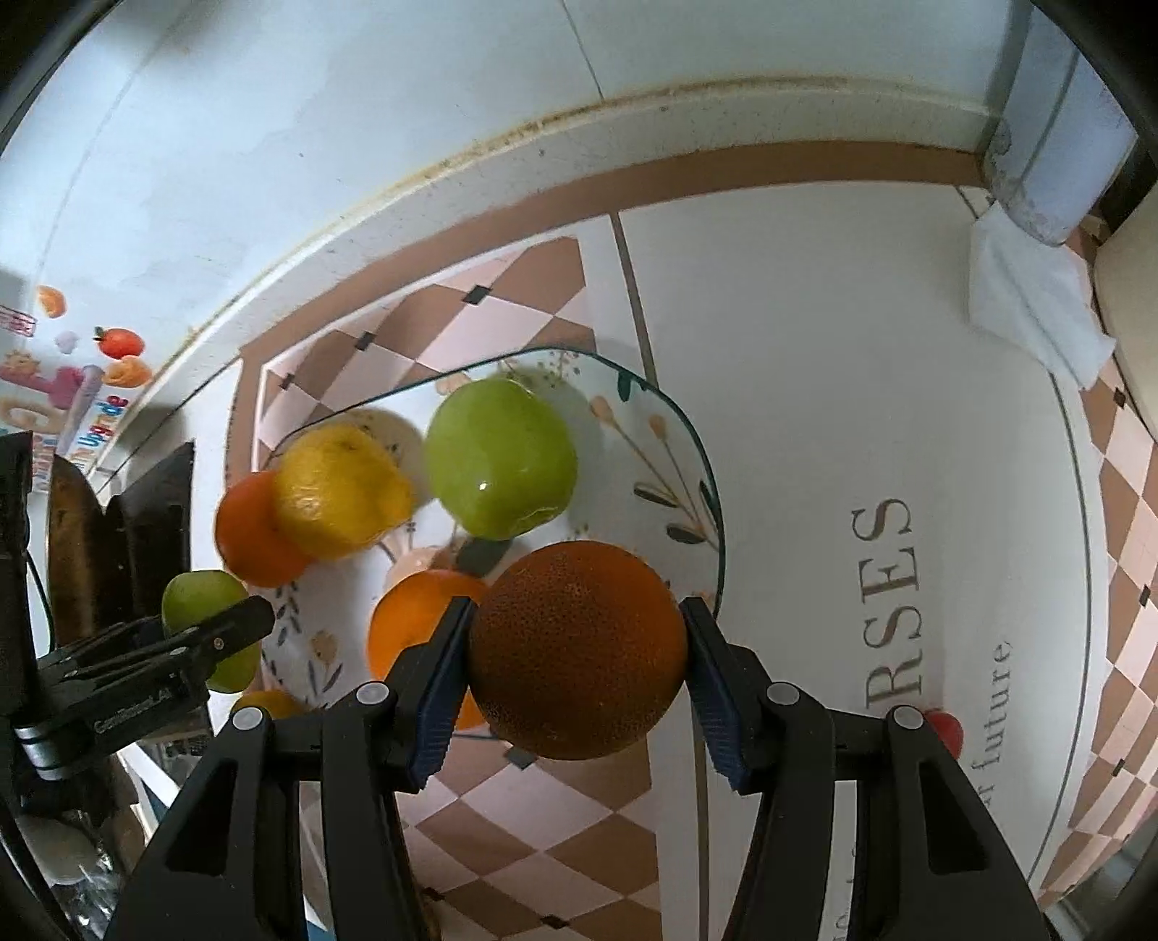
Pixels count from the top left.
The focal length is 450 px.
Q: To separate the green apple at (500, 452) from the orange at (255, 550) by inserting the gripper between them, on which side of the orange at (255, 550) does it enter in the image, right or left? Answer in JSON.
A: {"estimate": "right"}
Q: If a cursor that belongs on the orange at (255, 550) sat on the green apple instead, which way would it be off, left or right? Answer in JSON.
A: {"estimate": "right"}
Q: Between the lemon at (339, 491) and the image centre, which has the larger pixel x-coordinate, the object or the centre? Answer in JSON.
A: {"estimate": "the centre"}
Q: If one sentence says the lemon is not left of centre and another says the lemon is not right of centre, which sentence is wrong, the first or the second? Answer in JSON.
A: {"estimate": "the first"}
